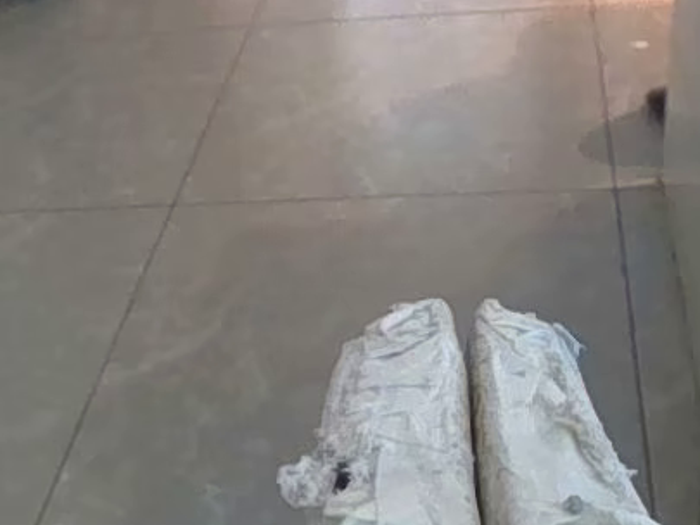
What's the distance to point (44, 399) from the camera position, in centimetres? 126.8 cm
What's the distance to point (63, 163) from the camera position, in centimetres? 174.2 cm
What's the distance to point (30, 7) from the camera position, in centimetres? 229.1 cm
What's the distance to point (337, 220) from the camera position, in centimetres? 151.4 cm
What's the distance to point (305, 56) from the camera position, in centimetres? 196.0 cm
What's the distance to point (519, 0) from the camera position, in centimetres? 205.7 cm
